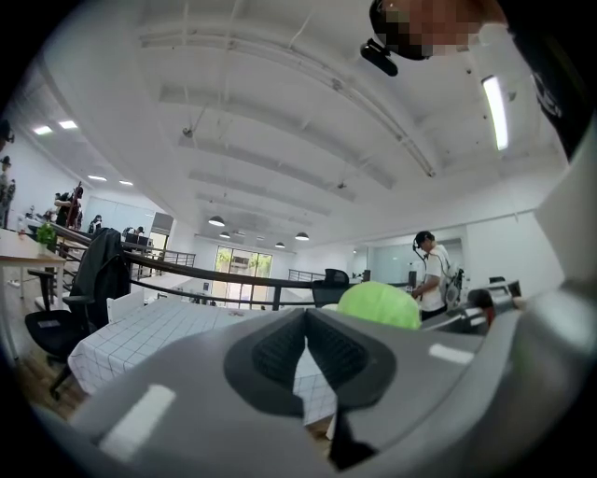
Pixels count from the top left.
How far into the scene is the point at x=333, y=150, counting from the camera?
2564 millimetres
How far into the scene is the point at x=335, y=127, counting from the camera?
2129 millimetres
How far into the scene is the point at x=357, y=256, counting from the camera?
5452 millimetres
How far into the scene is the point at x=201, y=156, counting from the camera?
2954 millimetres
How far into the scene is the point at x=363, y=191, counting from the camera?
4112 millimetres
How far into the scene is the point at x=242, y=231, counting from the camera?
6215 millimetres
